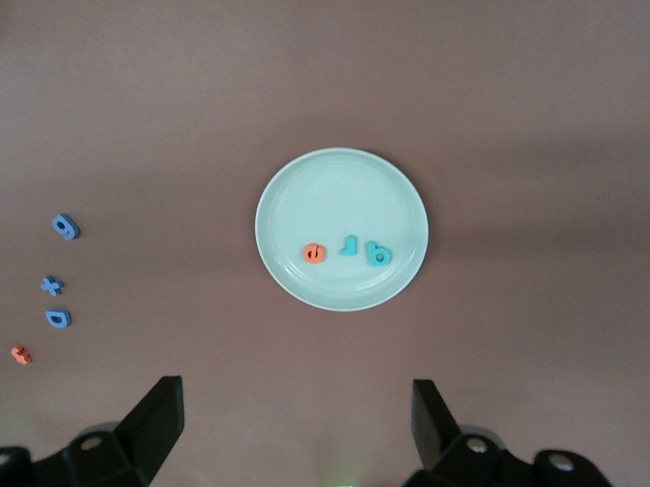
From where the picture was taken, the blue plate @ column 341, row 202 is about 45.8cm away.
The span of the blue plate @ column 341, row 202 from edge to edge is 19.8cm.
